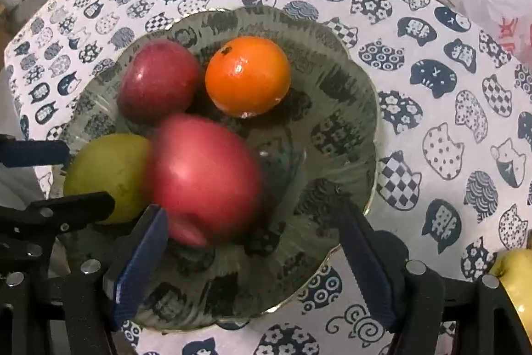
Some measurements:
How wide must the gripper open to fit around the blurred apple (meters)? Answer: 0.068
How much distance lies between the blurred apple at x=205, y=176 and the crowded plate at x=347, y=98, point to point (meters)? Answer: 0.128
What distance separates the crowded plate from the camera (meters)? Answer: 0.209
